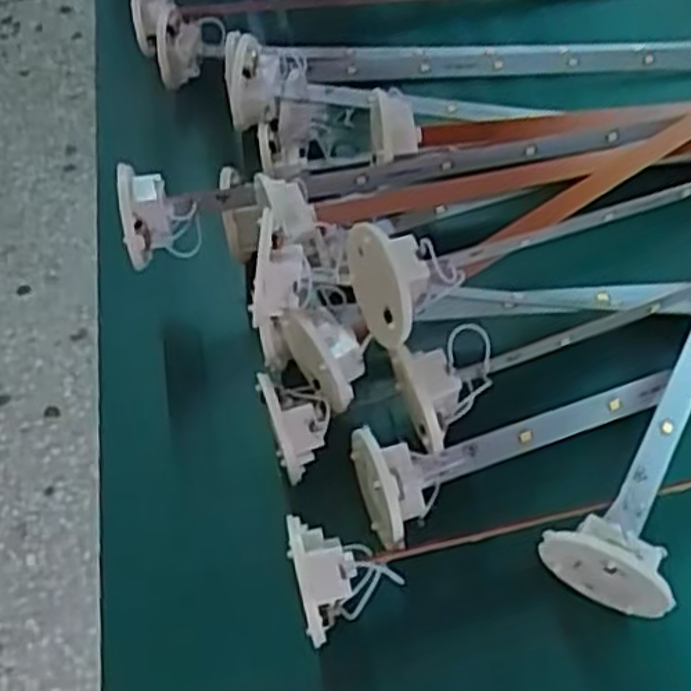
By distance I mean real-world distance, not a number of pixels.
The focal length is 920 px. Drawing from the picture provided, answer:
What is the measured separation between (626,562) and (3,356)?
3.944 feet

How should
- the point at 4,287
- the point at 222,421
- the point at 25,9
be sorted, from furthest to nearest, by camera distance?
the point at 25,9 > the point at 4,287 > the point at 222,421

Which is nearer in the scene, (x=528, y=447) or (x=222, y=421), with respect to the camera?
(x=528, y=447)

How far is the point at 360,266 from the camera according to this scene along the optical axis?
0.289 m

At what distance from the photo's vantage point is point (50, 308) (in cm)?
136.5

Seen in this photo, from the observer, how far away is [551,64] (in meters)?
0.408

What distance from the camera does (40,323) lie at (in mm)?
1327

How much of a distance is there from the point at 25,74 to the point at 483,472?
5.051 ft

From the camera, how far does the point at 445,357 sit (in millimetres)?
287

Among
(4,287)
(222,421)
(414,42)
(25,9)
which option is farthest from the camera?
(25,9)

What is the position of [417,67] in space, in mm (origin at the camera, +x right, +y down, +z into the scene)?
(33, -126, 414)

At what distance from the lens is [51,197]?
1.466 m

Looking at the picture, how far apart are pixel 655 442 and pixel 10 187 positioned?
4.620 ft

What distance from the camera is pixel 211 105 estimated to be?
441mm

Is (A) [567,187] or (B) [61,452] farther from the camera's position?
(B) [61,452]

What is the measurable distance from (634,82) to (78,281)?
114.7 centimetres

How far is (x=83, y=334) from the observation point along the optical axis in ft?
4.362

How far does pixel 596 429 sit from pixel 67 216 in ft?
4.224

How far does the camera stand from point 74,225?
1.463 m

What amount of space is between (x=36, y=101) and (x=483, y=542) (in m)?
1.525

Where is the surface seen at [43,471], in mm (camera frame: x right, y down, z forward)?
(-394, 164, 1214)

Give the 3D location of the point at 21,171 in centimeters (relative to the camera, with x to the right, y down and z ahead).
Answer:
(-52.3, -28.2, 149.3)
